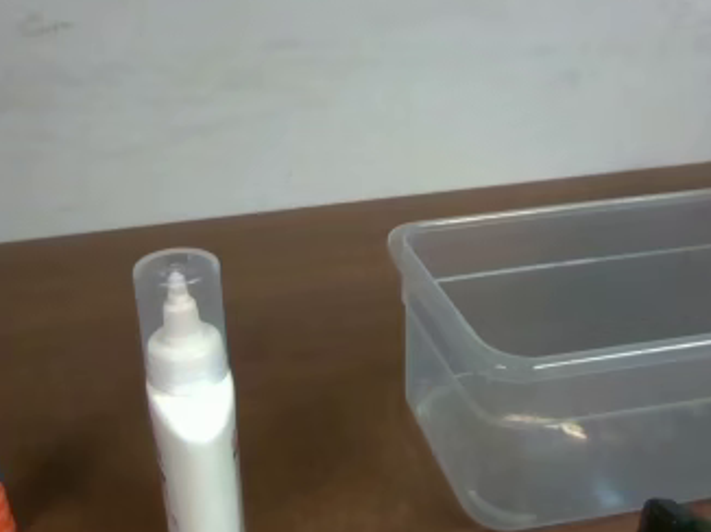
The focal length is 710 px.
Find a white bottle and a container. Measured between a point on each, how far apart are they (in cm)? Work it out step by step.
White bottle: pixel (188, 365), depth ≈ 23.9 cm
Container: pixel (688, 345), depth ≈ 26.7 cm
Difference in the image plane ≈ 18.5 cm
Depth difference = 26.7 − 23.9 = 2.8 cm
Total distance = √(difference in the image plane² + depth difference²) = √(18.5² + 2.8²) = 18.7 cm
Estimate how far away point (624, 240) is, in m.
0.39
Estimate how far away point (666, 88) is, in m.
0.68
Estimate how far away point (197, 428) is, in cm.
24.2
